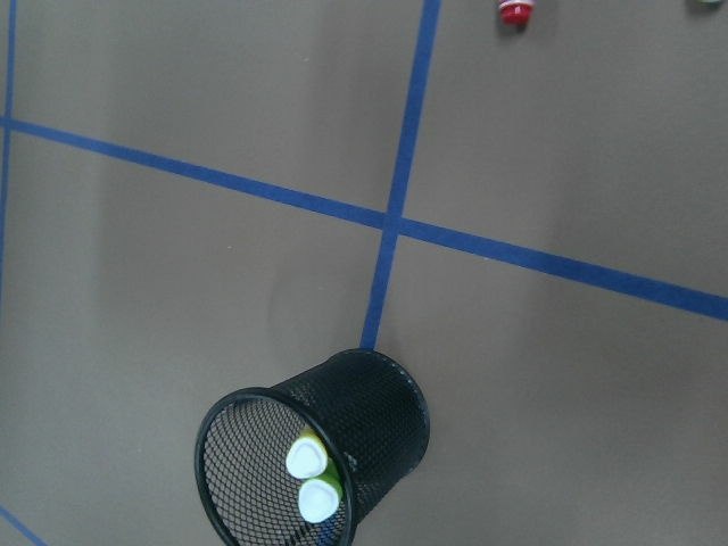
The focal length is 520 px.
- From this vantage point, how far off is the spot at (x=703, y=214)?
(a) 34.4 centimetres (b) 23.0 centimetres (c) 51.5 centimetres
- (b) 23.0 centimetres
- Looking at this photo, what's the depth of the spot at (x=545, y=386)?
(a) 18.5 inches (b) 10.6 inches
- (b) 10.6 inches
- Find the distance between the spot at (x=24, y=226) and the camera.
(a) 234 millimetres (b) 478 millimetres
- (b) 478 millimetres
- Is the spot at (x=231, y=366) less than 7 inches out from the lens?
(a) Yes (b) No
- (b) No
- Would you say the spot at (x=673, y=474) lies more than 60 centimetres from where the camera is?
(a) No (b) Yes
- (a) No
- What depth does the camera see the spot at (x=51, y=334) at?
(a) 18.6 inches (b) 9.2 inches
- (a) 18.6 inches
